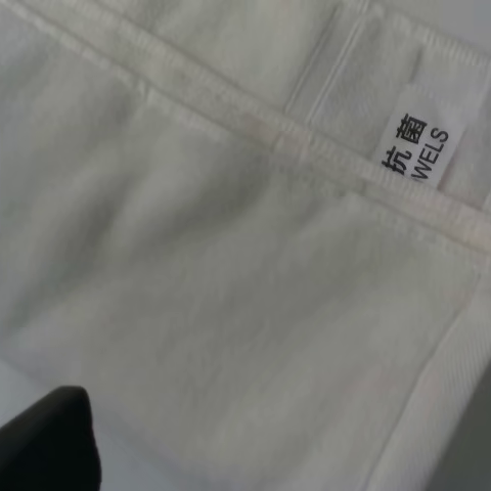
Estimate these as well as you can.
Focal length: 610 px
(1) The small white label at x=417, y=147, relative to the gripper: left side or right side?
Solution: right
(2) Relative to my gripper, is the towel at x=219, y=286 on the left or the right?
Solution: left
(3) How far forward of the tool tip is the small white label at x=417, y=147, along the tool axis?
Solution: 15.1cm
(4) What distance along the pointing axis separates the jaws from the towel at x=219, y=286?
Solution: 13.4cm
